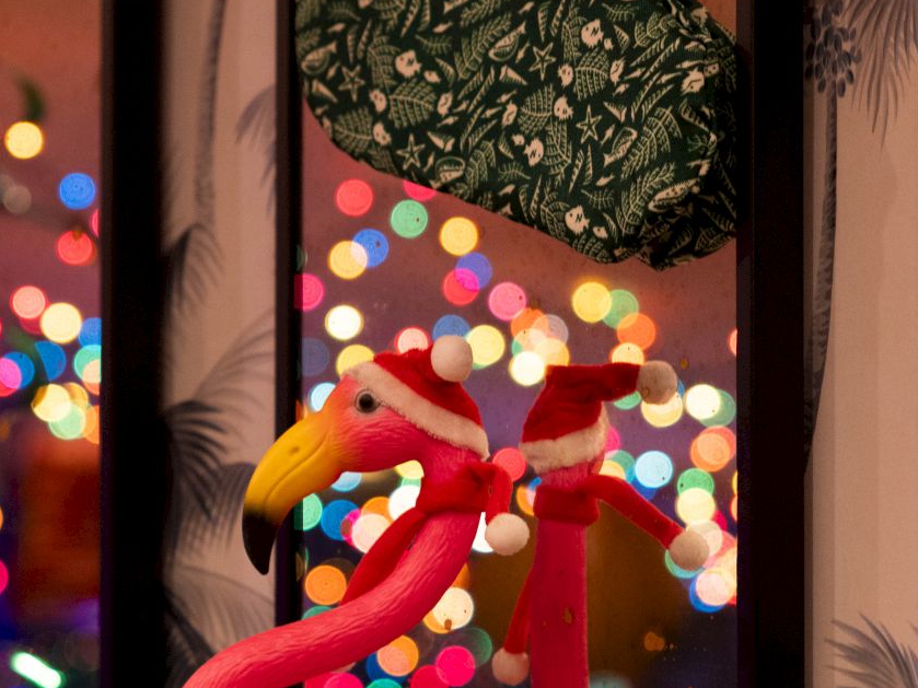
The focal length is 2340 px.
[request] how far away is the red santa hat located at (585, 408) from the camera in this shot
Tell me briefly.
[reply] Roughly 107.1 cm from the viewpoint.
